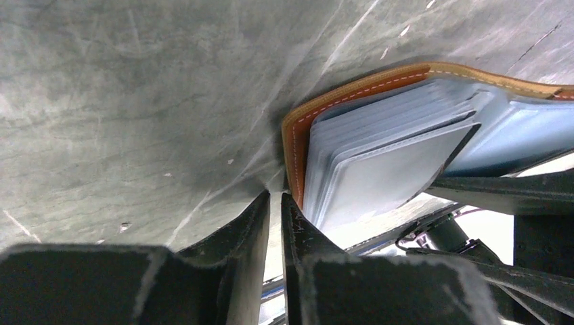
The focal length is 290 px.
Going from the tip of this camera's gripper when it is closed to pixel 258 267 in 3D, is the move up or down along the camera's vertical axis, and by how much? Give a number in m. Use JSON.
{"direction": "down", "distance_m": 0.025}

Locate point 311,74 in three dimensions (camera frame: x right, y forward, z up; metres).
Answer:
(0.008, 0.093, 0.029)

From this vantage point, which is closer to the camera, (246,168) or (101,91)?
(101,91)

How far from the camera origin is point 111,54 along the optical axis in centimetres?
6.0

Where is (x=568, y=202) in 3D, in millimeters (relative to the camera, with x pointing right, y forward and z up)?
(121, 124, -16)

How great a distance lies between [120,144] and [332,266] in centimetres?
7.2

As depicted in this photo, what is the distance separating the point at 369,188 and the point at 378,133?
0.034 metres

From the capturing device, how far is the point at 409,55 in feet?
0.355

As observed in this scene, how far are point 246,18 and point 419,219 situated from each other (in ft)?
1.726

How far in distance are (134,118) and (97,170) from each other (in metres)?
0.023

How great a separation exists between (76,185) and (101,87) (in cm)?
3.7

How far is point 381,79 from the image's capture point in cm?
10.3

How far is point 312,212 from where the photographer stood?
147mm

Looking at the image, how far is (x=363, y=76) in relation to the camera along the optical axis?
106 millimetres

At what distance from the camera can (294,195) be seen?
0.474 feet

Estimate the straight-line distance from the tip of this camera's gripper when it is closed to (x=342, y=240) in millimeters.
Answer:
220

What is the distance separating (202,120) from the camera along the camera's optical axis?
8.7 cm

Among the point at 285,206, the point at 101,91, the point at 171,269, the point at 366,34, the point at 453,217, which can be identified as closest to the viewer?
the point at 171,269

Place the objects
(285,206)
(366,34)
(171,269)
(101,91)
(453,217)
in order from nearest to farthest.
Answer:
(171,269) < (101,91) < (366,34) < (285,206) < (453,217)

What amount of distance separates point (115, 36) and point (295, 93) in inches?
2.12

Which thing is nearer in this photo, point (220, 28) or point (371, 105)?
point (220, 28)

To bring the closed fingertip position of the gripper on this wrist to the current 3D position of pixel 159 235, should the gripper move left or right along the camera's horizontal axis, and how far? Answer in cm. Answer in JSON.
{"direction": "left", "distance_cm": 5.2}

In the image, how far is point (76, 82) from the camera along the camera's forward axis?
0.062 m

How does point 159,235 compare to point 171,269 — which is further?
point 159,235

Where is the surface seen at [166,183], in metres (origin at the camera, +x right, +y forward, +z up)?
(-0.043, 0.104, -0.007)

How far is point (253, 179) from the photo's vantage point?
131mm

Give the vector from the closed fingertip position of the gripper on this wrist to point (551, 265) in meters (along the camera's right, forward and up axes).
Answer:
(0.147, 0.004, -0.036)
